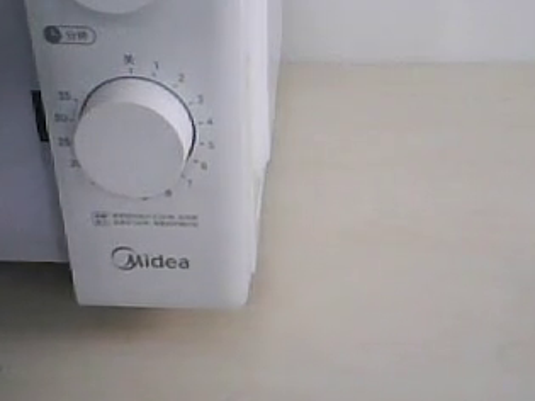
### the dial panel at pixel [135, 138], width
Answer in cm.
4.4 centimeters

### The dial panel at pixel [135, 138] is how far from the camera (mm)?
323 millimeters

